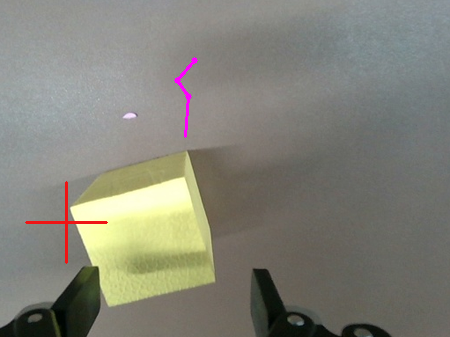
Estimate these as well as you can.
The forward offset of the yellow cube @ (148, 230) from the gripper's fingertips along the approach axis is 0.01 m.
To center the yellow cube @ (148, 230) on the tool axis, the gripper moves 0.01 m left and 0.03 m up.
